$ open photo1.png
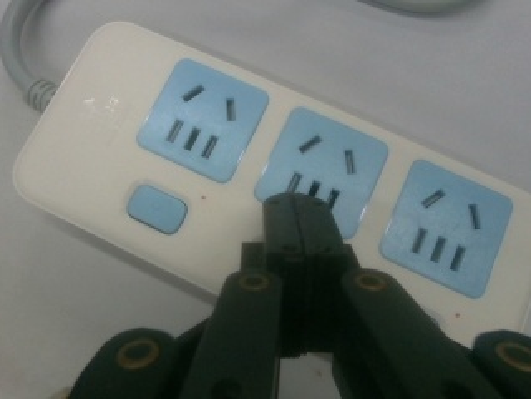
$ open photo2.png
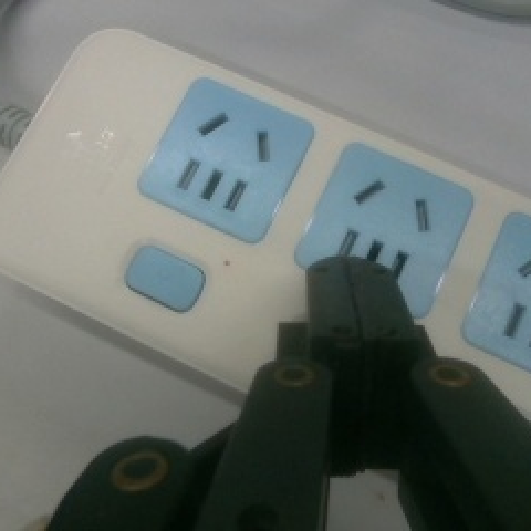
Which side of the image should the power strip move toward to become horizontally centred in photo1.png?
right
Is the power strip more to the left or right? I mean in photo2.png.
left
